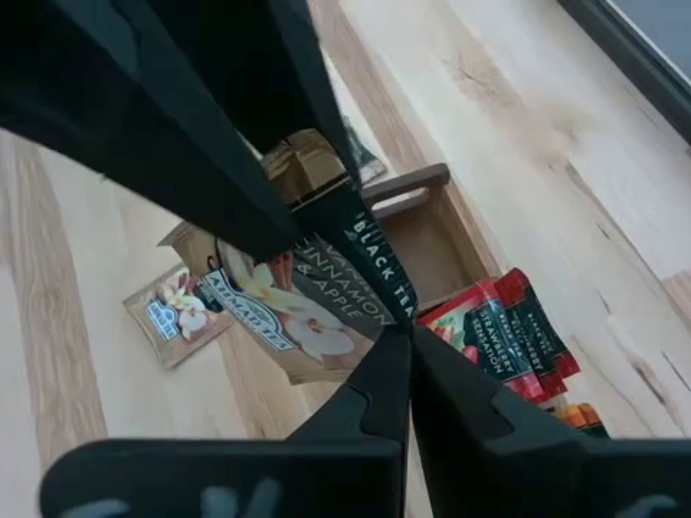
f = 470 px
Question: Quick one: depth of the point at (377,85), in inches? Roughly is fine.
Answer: 17 in

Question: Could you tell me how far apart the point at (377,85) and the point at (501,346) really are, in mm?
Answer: 270 mm

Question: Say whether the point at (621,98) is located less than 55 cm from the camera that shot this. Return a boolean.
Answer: True

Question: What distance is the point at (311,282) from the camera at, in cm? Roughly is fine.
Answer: 12 cm

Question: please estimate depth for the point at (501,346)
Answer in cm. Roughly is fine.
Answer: 25 cm

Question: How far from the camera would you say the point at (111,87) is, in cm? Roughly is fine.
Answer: 7 cm

